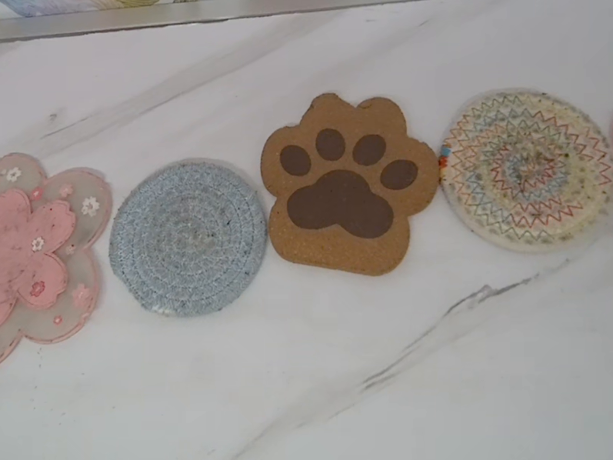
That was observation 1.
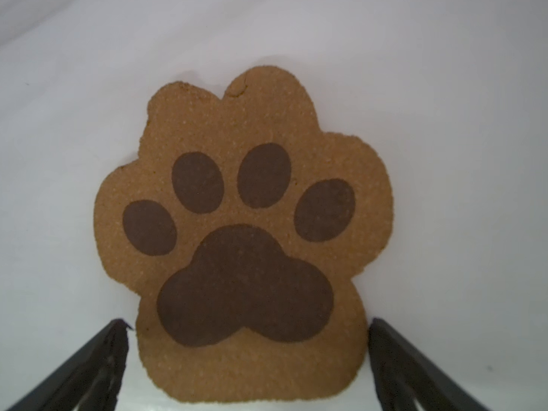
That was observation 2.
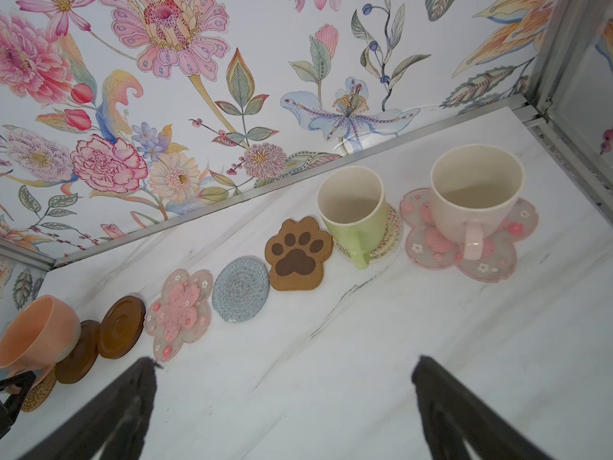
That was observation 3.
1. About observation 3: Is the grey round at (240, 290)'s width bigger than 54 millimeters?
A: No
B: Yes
B
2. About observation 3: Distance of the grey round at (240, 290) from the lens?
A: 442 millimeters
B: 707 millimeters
A
